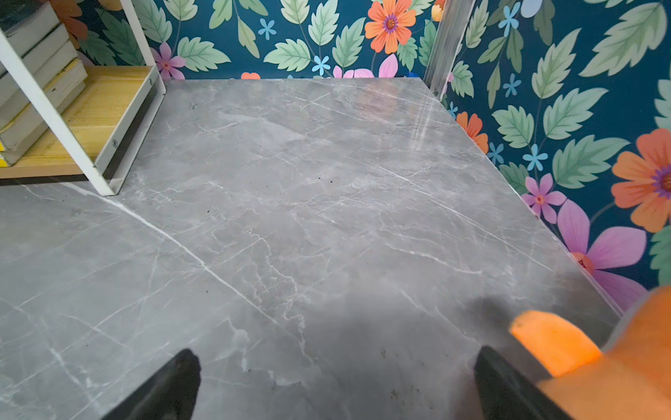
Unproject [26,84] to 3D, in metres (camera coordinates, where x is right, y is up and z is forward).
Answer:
(-0.208, 0.079, 0.185)

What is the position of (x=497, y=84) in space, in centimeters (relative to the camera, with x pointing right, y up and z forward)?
(23.9, 17.4, 41.0)

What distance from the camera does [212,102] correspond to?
1.289 feet

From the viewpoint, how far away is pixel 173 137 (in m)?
0.33

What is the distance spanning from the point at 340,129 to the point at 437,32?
0.28 metres

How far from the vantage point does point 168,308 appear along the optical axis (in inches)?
7.85

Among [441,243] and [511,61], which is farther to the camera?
[511,61]

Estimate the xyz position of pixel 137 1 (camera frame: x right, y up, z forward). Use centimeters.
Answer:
(-28.2, 27.7, 38.7)

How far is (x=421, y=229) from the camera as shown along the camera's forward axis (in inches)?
10.52

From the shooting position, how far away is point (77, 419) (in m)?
0.16

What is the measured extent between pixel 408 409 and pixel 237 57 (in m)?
0.50

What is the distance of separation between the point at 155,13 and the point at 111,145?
10.31 inches

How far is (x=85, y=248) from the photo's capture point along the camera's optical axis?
0.745ft

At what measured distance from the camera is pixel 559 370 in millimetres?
147

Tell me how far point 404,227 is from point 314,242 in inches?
3.40

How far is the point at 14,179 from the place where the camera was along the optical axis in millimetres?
269

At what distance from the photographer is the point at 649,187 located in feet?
0.83

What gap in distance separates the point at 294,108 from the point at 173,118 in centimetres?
15.9

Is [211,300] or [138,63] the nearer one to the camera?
[211,300]

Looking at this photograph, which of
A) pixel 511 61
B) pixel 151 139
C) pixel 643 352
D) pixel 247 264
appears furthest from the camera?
pixel 511 61

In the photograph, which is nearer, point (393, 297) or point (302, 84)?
point (393, 297)

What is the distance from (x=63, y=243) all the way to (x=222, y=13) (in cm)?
36.1

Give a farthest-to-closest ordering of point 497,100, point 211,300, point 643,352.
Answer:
point 497,100 → point 211,300 → point 643,352
